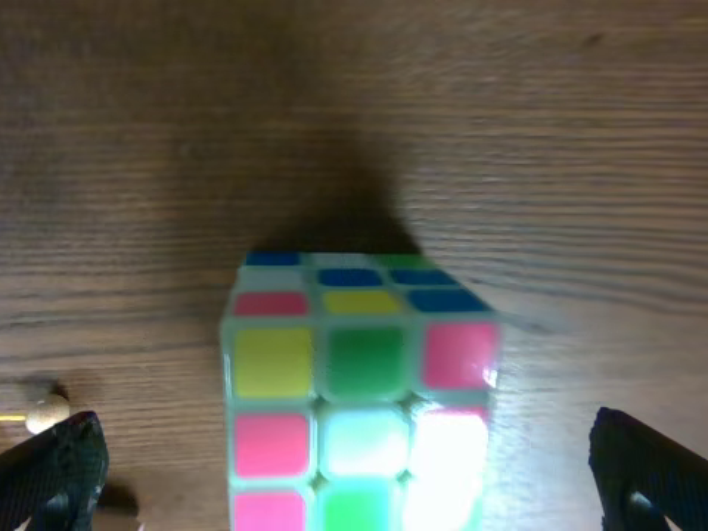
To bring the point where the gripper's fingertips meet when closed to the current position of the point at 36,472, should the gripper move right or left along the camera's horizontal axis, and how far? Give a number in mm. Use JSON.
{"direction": "left", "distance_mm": 46}

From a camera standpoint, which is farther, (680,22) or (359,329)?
(680,22)

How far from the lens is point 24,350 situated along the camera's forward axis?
0.144m

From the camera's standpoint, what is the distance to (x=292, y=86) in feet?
0.448

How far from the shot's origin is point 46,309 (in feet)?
0.464

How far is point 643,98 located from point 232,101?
0.127 meters

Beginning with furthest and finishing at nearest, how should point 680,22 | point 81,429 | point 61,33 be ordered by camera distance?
point 680,22, point 61,33, point 81,429

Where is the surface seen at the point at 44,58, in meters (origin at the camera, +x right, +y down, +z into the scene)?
(-0.084, -0.056, 0.125)

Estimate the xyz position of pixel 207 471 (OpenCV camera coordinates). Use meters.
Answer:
(-0.051, 0.071, 0.162)

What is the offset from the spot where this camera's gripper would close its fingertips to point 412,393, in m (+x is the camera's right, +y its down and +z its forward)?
(0.016, -0.008, 0.005)

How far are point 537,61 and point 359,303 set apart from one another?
97 mm

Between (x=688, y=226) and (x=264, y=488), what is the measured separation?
0.524 ft

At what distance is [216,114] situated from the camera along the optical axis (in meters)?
0.135

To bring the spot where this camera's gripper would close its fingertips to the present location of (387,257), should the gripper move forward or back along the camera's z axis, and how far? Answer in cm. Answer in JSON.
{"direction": "forward", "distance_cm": 5.4}

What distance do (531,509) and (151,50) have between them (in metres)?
0.205

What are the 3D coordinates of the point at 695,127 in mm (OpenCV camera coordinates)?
(110, -45, 157)

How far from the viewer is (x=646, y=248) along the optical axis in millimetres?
166

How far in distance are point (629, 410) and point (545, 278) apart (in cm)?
6.5

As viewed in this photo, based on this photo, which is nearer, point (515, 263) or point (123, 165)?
point (123, 165)

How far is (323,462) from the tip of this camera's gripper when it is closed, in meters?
0.010

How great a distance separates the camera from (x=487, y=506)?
0.599ft

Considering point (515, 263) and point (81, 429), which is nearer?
point (81, 429)

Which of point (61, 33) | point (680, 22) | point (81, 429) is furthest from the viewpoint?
point (680, 22)

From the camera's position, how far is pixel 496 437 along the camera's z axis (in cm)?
17.5

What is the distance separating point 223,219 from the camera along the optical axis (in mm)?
143

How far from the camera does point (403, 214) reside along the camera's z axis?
0.150 m

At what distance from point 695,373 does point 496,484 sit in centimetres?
8.5
